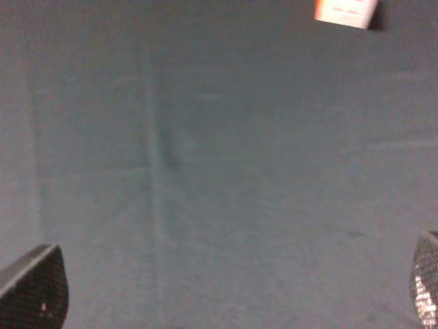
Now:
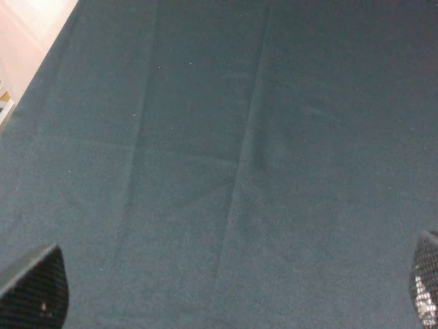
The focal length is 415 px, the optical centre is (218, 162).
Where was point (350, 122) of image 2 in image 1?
[244, 100]
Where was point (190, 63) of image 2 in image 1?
[73, 78]
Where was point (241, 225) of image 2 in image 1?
[169, 227]
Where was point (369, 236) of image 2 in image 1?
[287, 201]
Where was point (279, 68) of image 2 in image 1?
[165, 64]
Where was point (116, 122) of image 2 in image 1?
[9, 159]
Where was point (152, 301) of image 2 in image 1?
out of view
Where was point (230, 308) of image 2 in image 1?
[179, 310]
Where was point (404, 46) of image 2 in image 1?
[274, 16]
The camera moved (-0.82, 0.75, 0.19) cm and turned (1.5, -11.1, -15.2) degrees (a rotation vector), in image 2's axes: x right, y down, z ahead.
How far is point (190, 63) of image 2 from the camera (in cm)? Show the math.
Same point in image 1: (73, 78)
Lens distortion: small
Without the rotation = (73, 78) rotated by (-1.5, 11.1, 15.2) degrees = (182, 69)
Parallax in x = 182 - 190 = -8 px, too small to triangulate
Depth by eye ≈ 47.0 cm
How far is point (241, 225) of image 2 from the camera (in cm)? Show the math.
Same point in image 1: (169, 227)
Lens distortion: small
Without the rotation = (169, 227) rotated by (-1.5, 11.1, 15.2) degrees = (232, 233)
Parallax in x = 232 - 241 = -9 px, too small to triangulate
Depth by eye ≈ 37.3 cm
